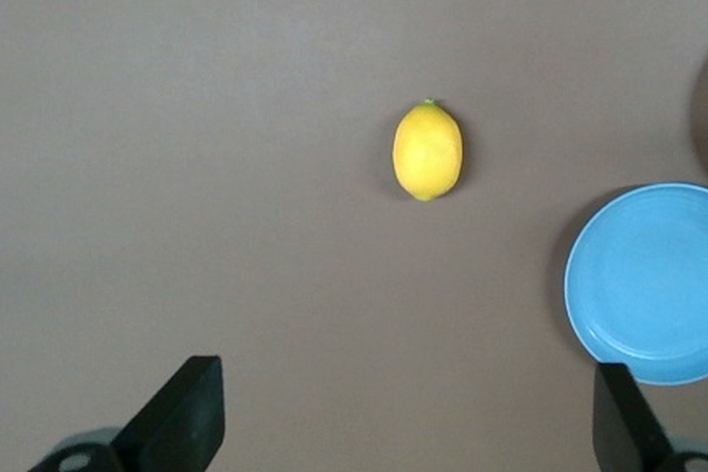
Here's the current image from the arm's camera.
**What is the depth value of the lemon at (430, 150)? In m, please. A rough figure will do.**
0.54

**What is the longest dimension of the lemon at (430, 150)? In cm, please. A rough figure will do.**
9

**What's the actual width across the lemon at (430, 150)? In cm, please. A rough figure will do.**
6

